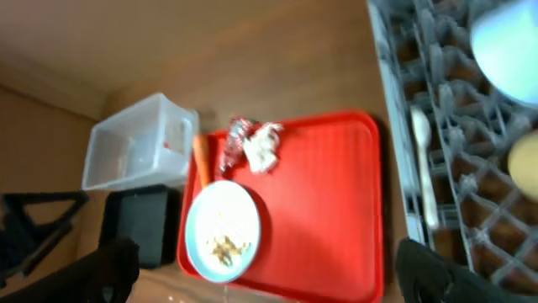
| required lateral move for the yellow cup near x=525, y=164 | right |
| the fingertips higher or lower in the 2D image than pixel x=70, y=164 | lower |
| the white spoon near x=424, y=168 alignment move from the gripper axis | right by 20.2 cm; down by 9.5 cm |
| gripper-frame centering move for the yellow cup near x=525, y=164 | right by 23.6 cm; down by 4.3 cm |
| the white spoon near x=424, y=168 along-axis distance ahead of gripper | 23.7 cm |
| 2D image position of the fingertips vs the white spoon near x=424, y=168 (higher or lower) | lower |
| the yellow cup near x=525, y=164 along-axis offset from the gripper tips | 14.9 cm |
